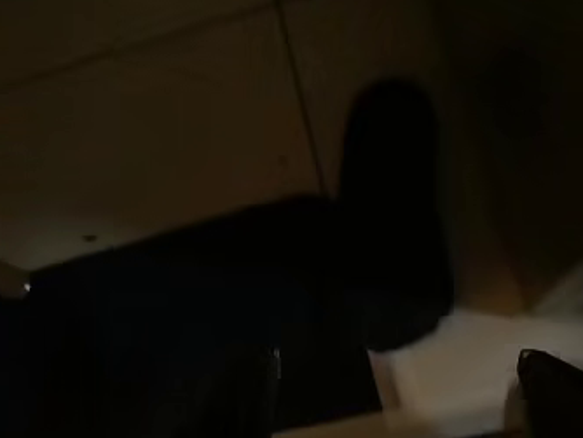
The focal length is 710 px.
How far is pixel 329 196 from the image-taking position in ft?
1.740

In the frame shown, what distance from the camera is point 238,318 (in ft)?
1.703

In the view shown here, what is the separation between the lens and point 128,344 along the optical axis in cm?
52.6

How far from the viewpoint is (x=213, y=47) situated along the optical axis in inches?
22.64

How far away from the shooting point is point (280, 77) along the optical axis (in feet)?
1.834

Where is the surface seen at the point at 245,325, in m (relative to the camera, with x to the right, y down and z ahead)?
(-0.033, 0.078, 0.516)

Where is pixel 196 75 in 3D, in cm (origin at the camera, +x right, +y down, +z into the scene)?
(-7.3, -11.0, 57.2)

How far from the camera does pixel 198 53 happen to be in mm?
576

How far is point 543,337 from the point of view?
46.7 cm

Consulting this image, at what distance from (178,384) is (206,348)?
33mm

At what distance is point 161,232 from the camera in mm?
546

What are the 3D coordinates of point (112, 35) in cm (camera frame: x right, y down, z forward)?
(-14.2, -14.5, 59.6)

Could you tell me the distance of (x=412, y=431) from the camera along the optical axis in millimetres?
468

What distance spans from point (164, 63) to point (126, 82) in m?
0.034

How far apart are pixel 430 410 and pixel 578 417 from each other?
0.407 meters
